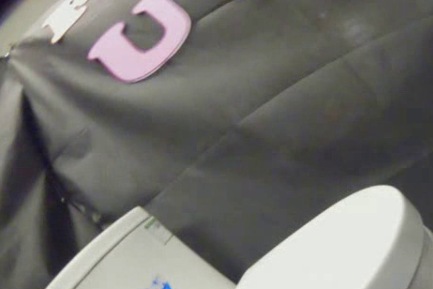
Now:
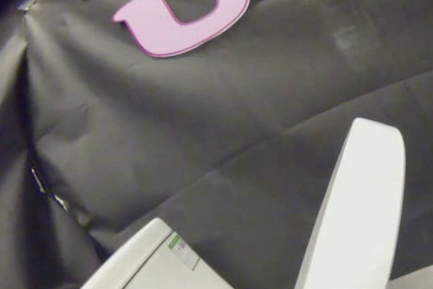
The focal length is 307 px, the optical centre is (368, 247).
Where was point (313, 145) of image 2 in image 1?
[261, 132]
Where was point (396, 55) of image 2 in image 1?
[330, 37]
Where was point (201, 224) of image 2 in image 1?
[187, 211]
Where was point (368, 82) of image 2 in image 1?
[308, 65]
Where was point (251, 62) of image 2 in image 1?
[203, 72]
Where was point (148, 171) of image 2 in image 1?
[141, 173]
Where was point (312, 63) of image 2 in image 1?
[253, 61]
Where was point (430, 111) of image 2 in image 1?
[372, 80]
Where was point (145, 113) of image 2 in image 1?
[131, 128]
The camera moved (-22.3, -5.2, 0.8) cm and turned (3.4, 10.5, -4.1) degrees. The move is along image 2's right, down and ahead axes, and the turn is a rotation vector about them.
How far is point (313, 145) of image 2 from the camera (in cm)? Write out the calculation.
In image 1: (261, 132)
Lens distortion: too large to triangulate
Estimated depth ≈ 61.9 cm
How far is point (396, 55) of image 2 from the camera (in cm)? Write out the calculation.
In image 1: (330, 37)
Lens distortion: too large to triangulate
Estimated depth ≈ 57.3 cm
